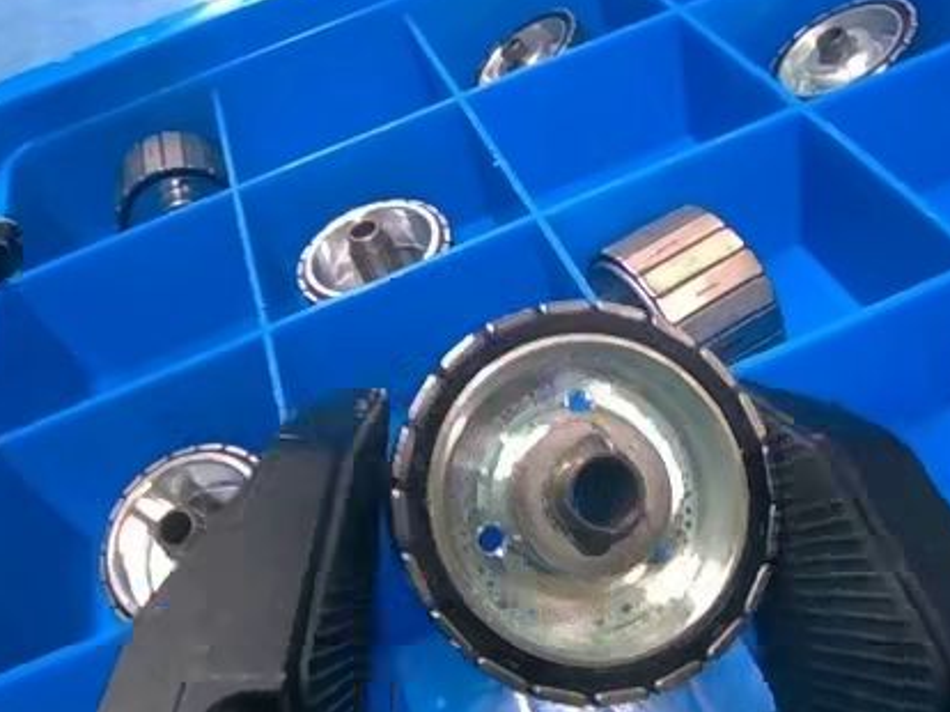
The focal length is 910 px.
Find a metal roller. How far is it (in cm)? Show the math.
Position in the image: (684, 267)
Opposite edges: (624, 239), (781, 320)
Size in pixels = √((781 − 624)² + (320 − 239)²) = 177 px
Actual size ≈ 3.4 cm
Depth = focal length × actual size ÷ size in pixels = 910 × 3.4 ÷ 177 = 17.5 cm
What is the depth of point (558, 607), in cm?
8.9
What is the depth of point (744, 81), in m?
0.197
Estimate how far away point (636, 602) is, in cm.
8.8
